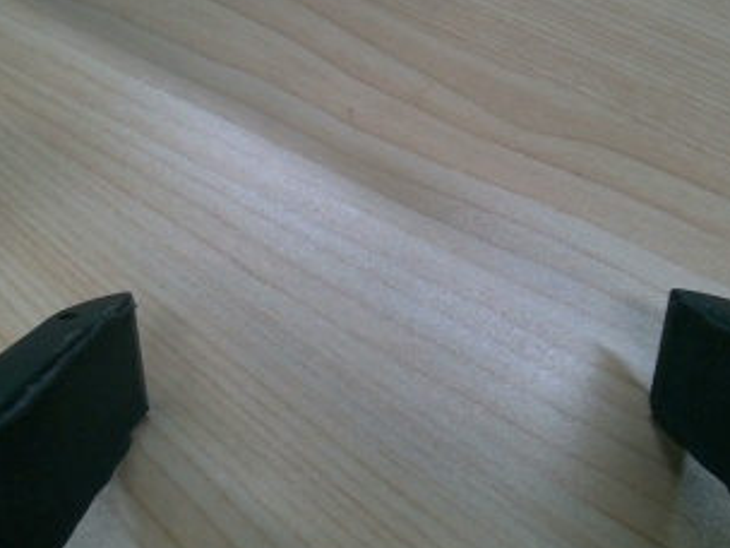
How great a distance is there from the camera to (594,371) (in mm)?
101

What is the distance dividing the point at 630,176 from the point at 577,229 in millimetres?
21

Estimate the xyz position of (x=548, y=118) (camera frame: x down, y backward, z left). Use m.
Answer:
(-0.038, -0.130, -0.045)

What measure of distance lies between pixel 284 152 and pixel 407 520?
0.083 m

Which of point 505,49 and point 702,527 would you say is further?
point 505,49

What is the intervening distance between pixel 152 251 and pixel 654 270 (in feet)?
0.350

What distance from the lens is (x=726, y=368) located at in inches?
2.77

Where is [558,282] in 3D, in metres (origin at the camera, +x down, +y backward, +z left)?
(0.002, -0.110, -0.040)

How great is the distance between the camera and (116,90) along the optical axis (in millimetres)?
131

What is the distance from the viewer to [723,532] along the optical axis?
0.089 metres

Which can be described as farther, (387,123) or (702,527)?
(387,123)

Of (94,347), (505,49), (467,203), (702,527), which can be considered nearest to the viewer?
(94,347)

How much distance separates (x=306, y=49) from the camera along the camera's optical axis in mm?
139

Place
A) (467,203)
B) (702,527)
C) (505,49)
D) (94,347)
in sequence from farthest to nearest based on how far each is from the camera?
1. (505,49)
2. (467,203)
3. (702,527)
4. (94,347)

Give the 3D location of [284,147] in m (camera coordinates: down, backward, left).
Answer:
(-0.030, -0.124, 0.019)

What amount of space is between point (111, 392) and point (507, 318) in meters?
0.073

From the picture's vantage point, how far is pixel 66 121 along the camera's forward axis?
0.414ft

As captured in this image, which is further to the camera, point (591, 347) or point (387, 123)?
point (387, 123)

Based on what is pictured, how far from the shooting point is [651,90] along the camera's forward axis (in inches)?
5.30

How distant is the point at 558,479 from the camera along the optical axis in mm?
92

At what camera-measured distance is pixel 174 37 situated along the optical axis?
140 millimetres

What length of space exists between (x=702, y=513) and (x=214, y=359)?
0.091 meters

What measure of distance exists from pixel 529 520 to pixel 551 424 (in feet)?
0.056
